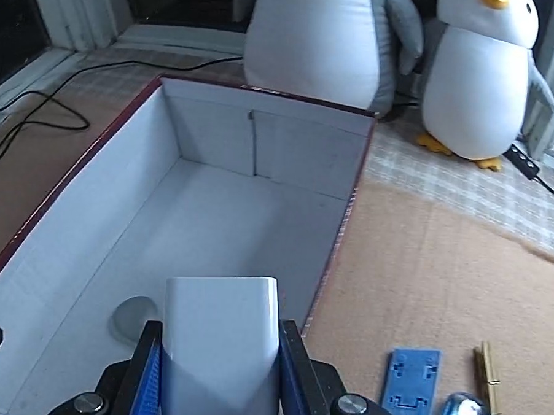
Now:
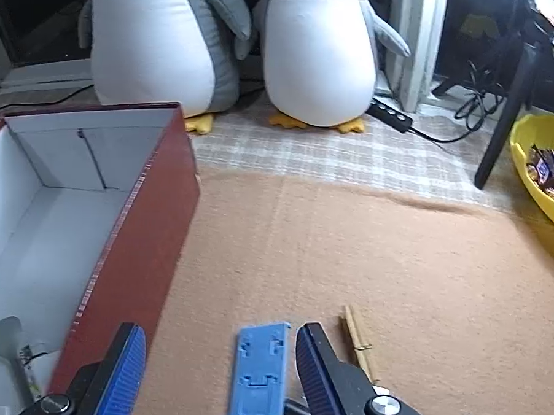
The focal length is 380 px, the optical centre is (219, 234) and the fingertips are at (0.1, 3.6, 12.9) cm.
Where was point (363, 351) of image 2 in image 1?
[493, 386]
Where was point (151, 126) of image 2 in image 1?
[338, 127]
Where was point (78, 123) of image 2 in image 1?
[250, 103]
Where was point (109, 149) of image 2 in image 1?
[275, 137]
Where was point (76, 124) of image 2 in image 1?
[247, 104]
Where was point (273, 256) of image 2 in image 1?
[423, 280]
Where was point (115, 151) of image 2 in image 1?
[281, 140]
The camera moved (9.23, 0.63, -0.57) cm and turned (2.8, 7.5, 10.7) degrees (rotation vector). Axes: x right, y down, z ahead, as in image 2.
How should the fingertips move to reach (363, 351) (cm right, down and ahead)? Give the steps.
Match in image 1: (493, 386)
Lens distortion: too large to triangulate
Estimated depth ~ 23.3 cm
Right of the camera ~ 9.7 cm
Down from the camera ~ 7.8 cm
From the fingertips = (right, down, depth) - fingertips = (9.7, 7.8, 23.3) - (0.1, 3.6, 12.9) = (9.6, 4.2, 10.4) cm
If I closed now, would that point be between the fingertips? no
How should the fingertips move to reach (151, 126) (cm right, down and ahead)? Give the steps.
Match in image 1: (338, 127)
Lens distortion: too large to triangulate
Estimated depth ~ 29.4 cm
Right of the camera ~ -5.4 cm
Down from the camera ~ -8.7 cm
From the fingertips = (right, down, depth) - fingertips = (-5.4, -8.7, 29.4) - (0.1, 3.6, 12.9) = (-5.5, -12.3, 16.5) cm
If I closed now, would that point be between the fingertips? no
